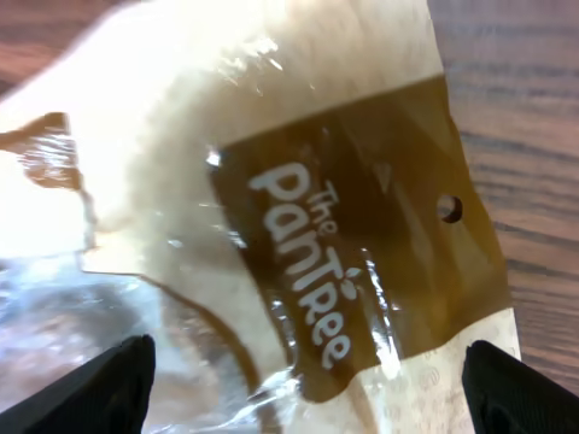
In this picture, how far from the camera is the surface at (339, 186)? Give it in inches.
4.4 inches from the camera.
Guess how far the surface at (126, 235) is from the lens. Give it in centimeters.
I'd say 12.7 centimeters.
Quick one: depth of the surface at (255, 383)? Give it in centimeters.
The surface at (255, 383) sits about 13.2 centimeters away.
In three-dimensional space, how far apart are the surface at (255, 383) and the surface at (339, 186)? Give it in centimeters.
~7.3 centimeters
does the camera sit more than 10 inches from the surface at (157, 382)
No.
